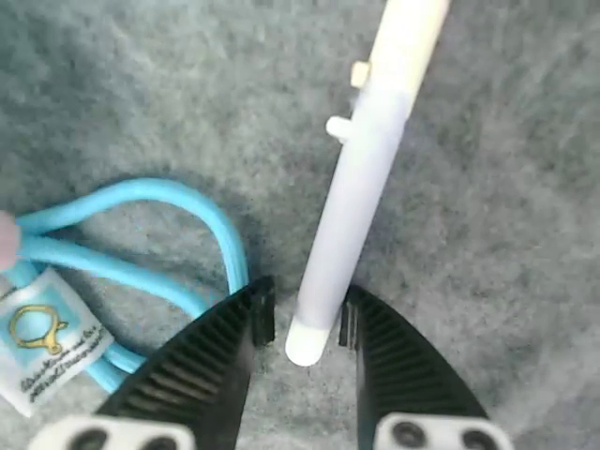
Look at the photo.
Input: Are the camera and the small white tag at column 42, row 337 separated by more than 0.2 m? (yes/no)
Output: No.
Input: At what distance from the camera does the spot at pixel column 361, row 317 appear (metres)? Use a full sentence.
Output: In this image, the depth of the spot at pixel column 361, row 317 is roughly 0.111 m.
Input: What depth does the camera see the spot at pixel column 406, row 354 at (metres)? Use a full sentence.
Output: Measured from the camera, the spot at pixel column 406, row 354 is 0.098 m away.
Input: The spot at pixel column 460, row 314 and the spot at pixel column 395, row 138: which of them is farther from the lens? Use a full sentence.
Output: Between the spot at pixel column 460, row 314 and the spot at pixel column 395, row 138, the object deeper in the scene is the spot at pixel column 460, row 314.
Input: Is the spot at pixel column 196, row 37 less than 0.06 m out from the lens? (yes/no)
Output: No.
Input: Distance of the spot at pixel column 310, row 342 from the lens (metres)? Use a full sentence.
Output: The distance from the camera to the spot at pixel column 310, row 342 is 0.125 m.
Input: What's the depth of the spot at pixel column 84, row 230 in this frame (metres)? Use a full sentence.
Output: From the viewpoint of this photo, the spot at pixel column 84, row 230 is 0.122 m away.
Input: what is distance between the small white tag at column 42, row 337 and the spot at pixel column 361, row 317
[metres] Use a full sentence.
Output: The distance from the small white tag at column 42, row 337 to the spot at pixel column 361, row 317 is 0.090 m.
